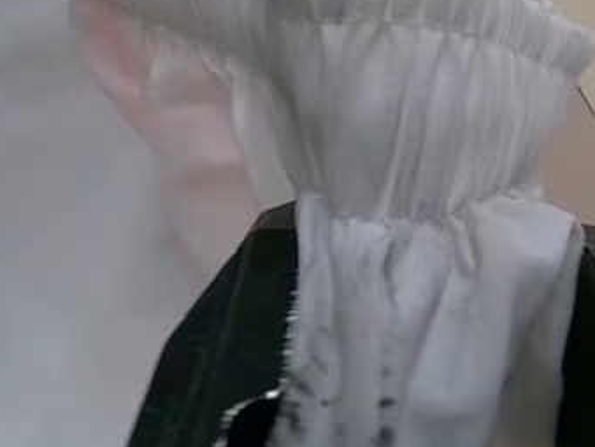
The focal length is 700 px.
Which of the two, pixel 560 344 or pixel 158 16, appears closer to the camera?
pixel 560 344

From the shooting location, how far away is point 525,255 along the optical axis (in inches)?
2.47

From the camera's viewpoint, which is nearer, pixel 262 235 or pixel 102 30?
pixel 262 235

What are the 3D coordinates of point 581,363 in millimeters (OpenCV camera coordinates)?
(27, 13, 64)

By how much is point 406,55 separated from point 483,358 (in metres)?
0.028

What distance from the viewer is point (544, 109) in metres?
0.069

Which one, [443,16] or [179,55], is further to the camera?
[179,55]

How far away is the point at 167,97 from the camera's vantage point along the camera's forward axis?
4.60 inches

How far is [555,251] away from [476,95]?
0.017 m

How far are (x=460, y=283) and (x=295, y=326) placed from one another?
1.5cm

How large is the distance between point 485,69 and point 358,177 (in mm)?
16

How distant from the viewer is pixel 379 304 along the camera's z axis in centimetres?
6.0

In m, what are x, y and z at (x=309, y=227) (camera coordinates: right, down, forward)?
(0.001, 0.000, 0.066)

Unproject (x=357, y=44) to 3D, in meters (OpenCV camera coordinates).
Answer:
(0.005, -0.016, 0.061)

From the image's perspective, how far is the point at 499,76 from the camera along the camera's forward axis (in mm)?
64

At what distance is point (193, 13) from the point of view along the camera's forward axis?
85 mm

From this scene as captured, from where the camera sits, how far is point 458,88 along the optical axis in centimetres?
6.2

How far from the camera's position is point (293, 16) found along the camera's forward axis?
0.064m

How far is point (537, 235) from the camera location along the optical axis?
64mm
